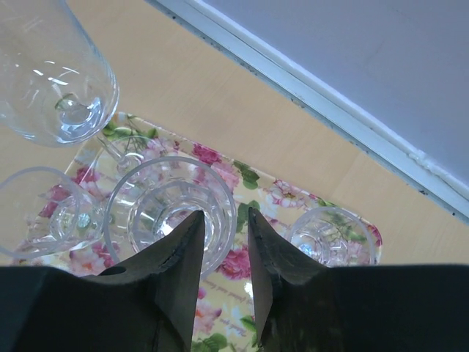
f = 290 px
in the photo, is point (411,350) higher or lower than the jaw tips lower
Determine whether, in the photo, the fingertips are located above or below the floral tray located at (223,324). above
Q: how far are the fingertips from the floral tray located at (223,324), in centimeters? 14.9 centimeters
